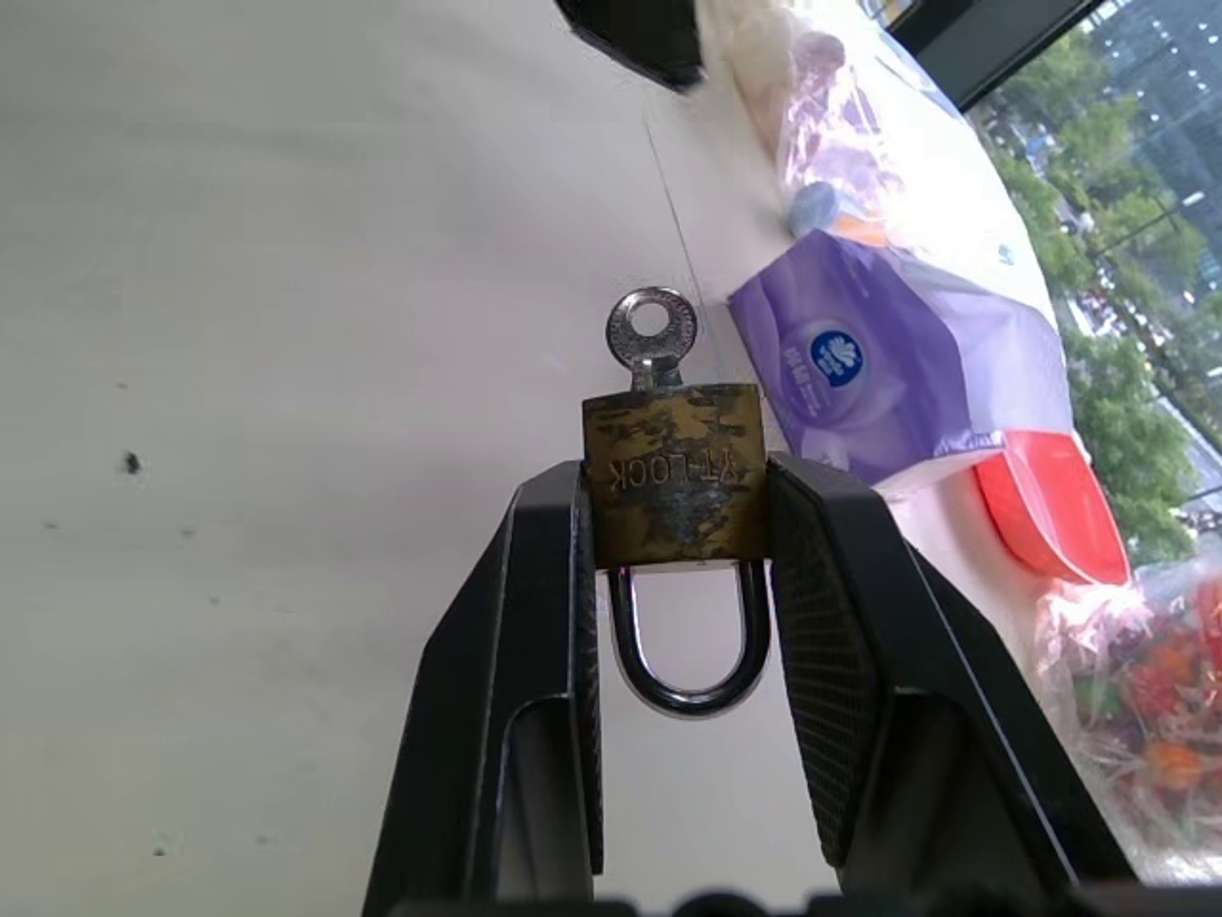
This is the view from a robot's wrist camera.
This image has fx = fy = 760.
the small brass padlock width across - 2.1 cm
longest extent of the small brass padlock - 6.3 cm
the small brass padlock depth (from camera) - 9.4 cm
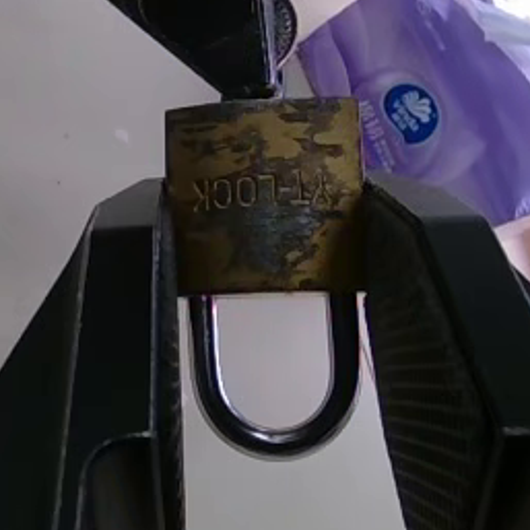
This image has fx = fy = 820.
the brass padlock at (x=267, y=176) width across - 2.3 cm
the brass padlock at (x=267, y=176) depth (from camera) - 9.7 cm
